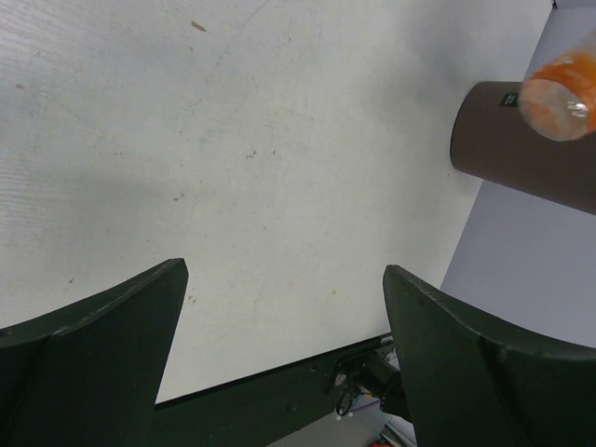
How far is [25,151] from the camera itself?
0.222 metres

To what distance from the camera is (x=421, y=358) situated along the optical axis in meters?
0.106

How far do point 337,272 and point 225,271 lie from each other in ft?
0.641

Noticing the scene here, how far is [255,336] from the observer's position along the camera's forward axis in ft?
1.436

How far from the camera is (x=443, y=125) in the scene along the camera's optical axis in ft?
1.901

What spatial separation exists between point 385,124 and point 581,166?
27.0 cm

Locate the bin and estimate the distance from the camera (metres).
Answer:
[526,154], 0.530 metres

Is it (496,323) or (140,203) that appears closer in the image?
(496,323)

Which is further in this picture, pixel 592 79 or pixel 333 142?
pixel 333 142

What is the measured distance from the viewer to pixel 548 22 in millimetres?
770

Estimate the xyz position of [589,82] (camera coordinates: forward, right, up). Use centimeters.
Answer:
(28.1, 22.8, 11.3)

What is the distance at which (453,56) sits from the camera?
1.729 ft

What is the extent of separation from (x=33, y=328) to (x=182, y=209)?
23.8 centimetres

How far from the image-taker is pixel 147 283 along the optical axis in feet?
0.372

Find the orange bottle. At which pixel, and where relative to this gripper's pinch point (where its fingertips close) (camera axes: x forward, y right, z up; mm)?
[562, 82], offset (139, 217, 133)

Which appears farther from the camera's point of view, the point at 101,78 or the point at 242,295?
the point at 242,295

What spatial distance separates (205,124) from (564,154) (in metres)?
0.481

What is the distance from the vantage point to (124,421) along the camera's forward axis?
0.323 feet

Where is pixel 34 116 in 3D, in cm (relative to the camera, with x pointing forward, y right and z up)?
(21.9, -15.8, 6.7)
